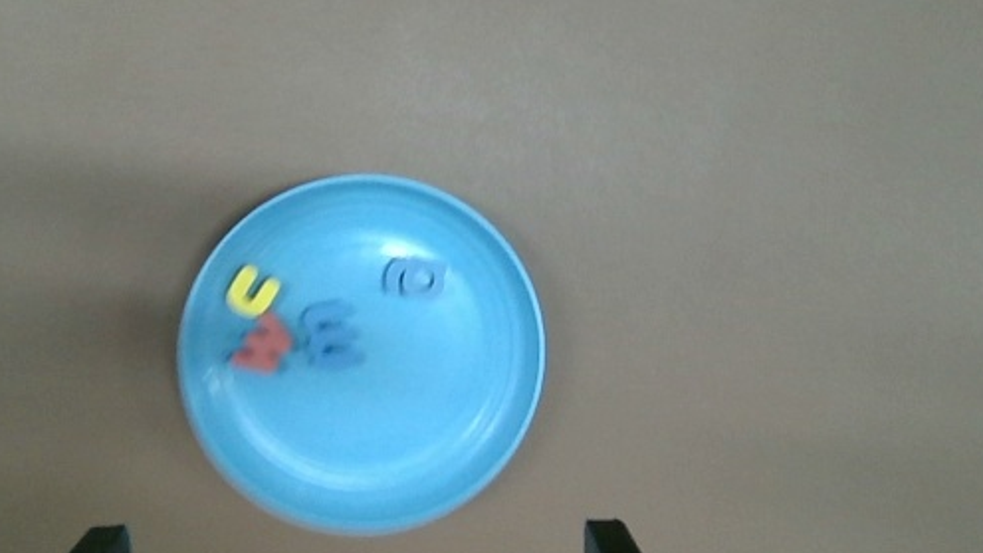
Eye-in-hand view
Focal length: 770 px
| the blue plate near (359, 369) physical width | 19.7 cm |
